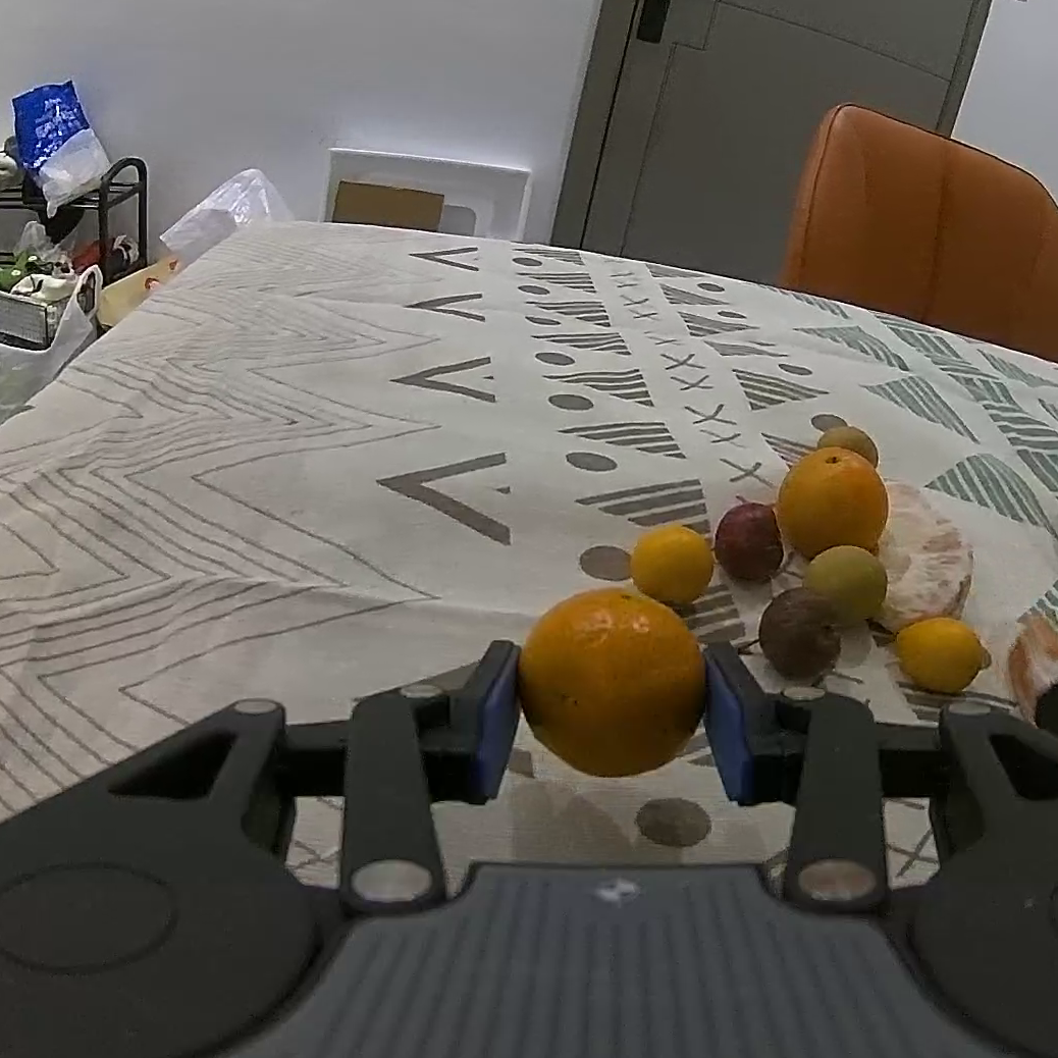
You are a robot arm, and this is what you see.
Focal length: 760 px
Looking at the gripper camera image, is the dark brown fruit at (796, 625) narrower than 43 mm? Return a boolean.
true
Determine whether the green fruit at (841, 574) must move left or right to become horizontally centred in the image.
left
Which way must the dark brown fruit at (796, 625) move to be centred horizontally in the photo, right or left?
left
